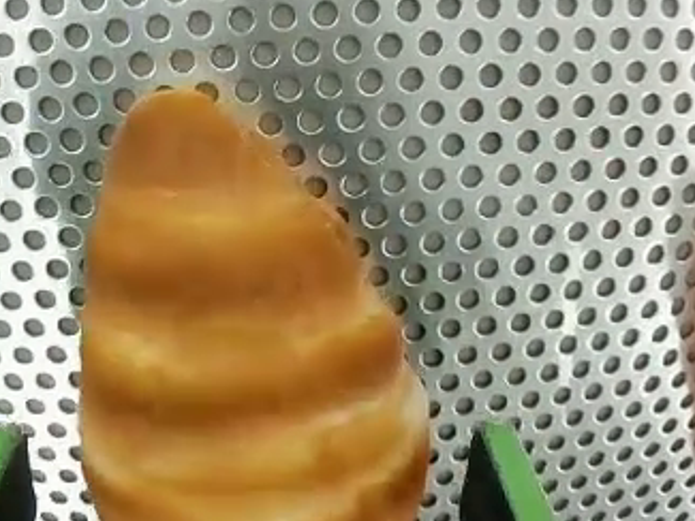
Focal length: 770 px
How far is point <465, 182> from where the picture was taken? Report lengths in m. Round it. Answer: 0.16
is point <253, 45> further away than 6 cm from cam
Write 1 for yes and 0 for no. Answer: 1
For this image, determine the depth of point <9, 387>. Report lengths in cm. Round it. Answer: 17
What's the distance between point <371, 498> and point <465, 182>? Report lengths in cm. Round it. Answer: 7
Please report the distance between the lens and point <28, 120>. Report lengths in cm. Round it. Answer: 14
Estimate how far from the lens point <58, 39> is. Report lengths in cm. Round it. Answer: 14
